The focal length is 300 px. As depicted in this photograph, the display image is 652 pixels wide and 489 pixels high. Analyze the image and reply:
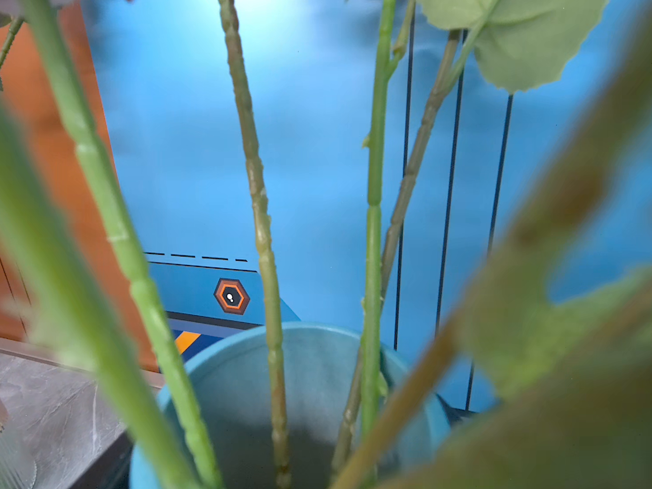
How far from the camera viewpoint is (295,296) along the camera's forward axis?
1.084 feet

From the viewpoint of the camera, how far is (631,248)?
0.826 feet

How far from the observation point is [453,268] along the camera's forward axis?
285mm

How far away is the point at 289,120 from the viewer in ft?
0.894

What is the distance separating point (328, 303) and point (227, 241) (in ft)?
0.425

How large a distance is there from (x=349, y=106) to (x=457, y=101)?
0.276ft

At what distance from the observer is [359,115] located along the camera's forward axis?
0.260m

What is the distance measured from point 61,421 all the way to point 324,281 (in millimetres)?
336

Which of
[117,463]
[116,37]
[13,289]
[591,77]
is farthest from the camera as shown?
[13,289]

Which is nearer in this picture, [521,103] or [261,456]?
[261,456]

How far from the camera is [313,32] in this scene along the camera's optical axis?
0.807 ft

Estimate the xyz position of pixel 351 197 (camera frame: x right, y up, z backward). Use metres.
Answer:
(0.022, 0.042, -0.284)

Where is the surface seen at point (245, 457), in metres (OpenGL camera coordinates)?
(-0.027, -0.065, -0.097)

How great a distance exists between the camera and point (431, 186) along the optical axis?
0.875ft

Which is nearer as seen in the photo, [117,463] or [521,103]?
[117,463]

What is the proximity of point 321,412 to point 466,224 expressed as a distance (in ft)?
0.715

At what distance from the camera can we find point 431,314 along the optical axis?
0.303 meters

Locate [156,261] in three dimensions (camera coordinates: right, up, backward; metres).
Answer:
(-0.215, -0.020, -0.358)

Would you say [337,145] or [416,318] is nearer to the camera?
[337,145]

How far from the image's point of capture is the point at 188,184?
0.316 m

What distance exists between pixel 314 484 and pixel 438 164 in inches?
9.11

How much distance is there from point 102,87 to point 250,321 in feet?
0.963

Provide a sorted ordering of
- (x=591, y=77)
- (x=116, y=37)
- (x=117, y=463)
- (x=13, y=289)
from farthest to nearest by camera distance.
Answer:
(x=13, y=289) → (x=116, y=37) → (x=591, y=77) → (x=117, y=463)
